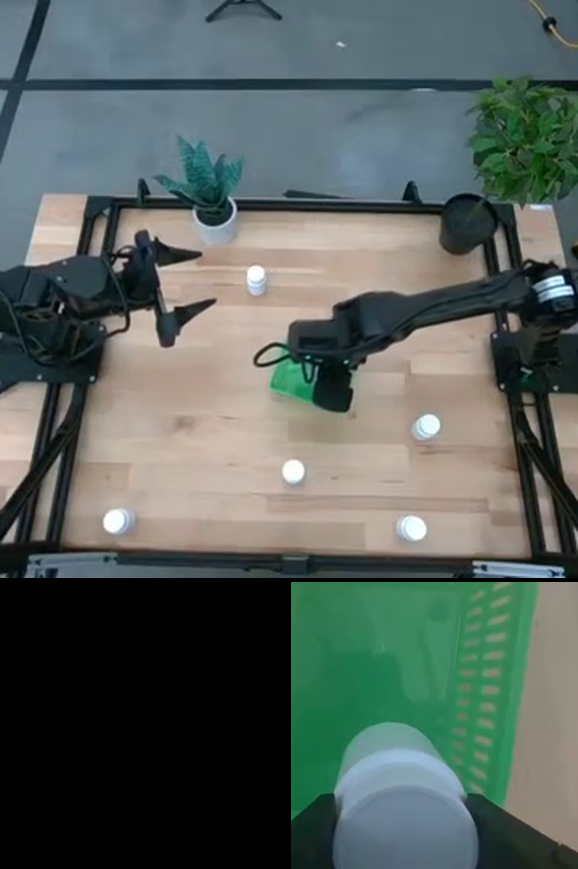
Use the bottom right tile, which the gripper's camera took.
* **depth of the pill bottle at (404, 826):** 9 cm
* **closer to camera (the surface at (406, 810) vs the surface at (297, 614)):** the surface at (406, 810)
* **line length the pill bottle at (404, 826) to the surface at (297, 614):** 14 cm
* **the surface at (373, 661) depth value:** 19 cm
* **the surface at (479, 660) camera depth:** 18 cm
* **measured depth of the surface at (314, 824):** 8 cm
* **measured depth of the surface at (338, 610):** 19 cm
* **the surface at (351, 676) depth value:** 19 cm
